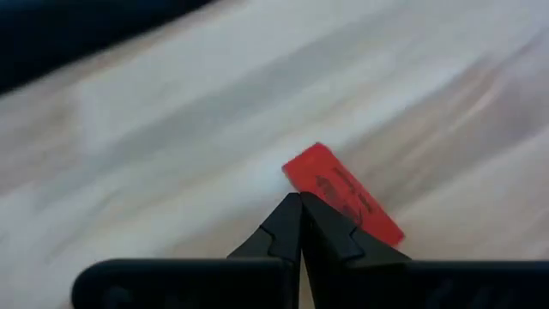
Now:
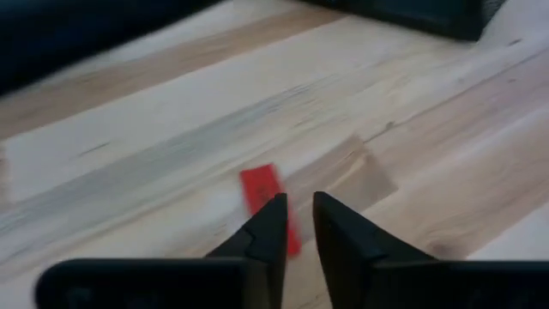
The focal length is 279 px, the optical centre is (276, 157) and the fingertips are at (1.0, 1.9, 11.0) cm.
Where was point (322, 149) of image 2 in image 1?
[432, 83]
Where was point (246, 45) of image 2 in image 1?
out of view
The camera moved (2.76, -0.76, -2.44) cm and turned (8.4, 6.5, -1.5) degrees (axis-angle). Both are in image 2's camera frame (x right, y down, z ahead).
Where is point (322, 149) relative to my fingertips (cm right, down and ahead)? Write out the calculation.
Same point in image 1: (432, 83)
Lens distortion: small
With the camera's turn undone = (432, 83) rotated by (-8.4, -6.5, 1.5) degrees = (391, 132)
Parallax in x = 391 − 322 = 69 px
Pixels from centre = 391 − 276 = 115 px
Depth = (focal length × move right − pixels from centre × move ahead) ÷ parallax = (279 × 2.76 − 115 × (-2.44)) ÷ 69 = (770.04 − (-280.6)) ÷ 69 = 1050.64 ÷ 69 = 15.2 cm
Right of the camera = (x − centre x) × depth ÷ focal length = (322 − 276) × 15.2 ÷ 279 = 2.5 cm
Down from the camera = (y − centre y) × depth ÷ focal length = (149 − 157) × 15.2 ÷ 279 = -0.4 cm
From the fingertips = (right, down, depth) − fingertips = (2.5, -0.4, 15.2) − (1.0, 1.9, 11.0) = (1.5, -2.3, 4.2) cm
Between the fingers? no
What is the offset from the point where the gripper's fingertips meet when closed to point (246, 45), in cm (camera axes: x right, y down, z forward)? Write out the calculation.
Same point in image 1: out of view, so can't triangulate
Estimated depth ≈ 20.1 cm
Right of the camera = (x − centre x) × depth ÷ focal length = (246 − 276) × 20.1 ÷ 279 = -2.2 cm
Down from the camera = (y − centre y) × depth ÷ focal length = (45 − 157) × 20.1 ÷ 279 = -8.1 cm
From the fingertips = (right, down, depth) − fingertips = (-2.2, -8.1, 20.1) − (1.0, 1.9, 11.0) = (-3.2, -10.0, 9.1) cm
Between the fingers? no
